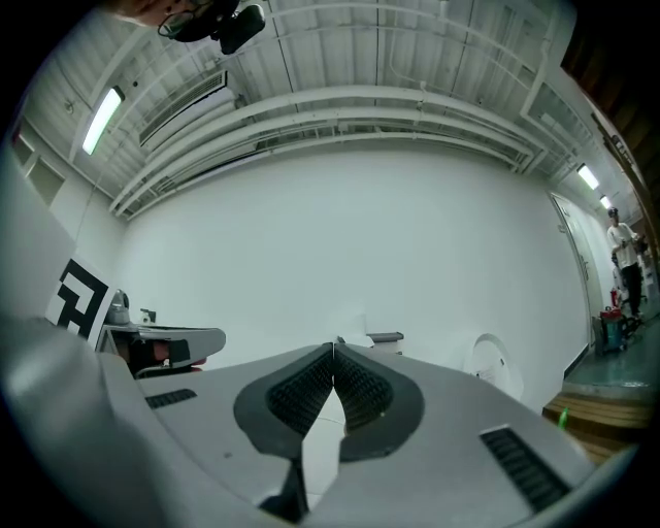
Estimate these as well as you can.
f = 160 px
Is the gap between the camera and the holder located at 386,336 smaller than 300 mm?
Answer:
no
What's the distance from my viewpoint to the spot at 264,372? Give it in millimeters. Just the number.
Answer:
63
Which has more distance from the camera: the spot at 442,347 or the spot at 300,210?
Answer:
spot at 300,210
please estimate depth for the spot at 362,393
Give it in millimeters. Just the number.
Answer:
70
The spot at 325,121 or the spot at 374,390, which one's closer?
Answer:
spot at 374,390
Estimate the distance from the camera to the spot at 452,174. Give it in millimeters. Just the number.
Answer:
1037
